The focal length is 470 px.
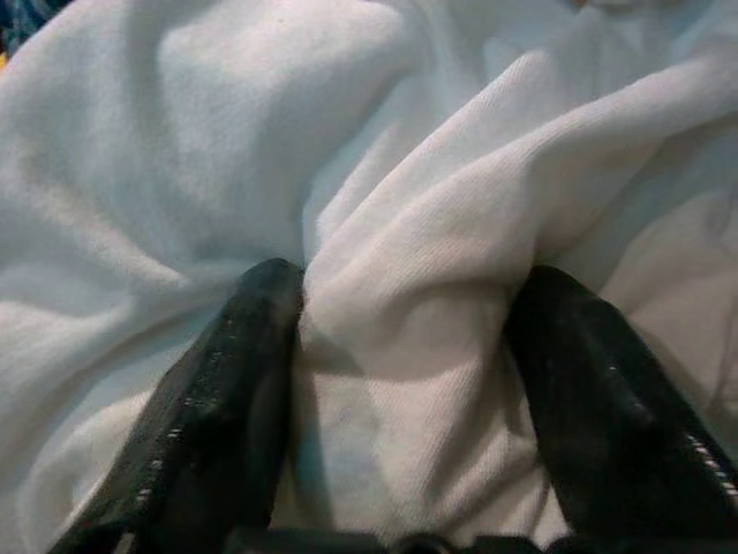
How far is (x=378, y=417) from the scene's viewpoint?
79 millimetres

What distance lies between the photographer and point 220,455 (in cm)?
6.1

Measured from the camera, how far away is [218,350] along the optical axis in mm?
68

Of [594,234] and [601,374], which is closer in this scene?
[601,374]

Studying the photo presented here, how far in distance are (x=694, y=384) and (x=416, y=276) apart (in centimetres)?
6.0

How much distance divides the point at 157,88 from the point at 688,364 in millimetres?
114

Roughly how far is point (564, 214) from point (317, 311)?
0.05 metres

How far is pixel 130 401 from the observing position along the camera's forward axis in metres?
0.09

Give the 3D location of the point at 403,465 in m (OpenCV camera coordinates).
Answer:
(0.006, 0.031, 0.075)

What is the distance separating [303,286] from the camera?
89 millimetres

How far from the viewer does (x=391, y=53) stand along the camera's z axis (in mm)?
89

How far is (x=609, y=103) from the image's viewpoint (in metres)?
0.08

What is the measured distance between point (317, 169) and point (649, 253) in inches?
2.73

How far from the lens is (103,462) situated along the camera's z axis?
89mm

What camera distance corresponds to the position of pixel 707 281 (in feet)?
0.31

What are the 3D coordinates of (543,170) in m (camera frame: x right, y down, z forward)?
(0.029, -0.016, 0.076)

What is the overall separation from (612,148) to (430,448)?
0.06 m

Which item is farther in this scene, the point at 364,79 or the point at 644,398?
the point at 364,79

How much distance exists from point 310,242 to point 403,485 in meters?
0.05

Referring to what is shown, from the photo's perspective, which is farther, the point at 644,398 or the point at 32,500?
the point at 32,500

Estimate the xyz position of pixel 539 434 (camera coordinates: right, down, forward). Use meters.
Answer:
(0.030, 0.029, 0.083)
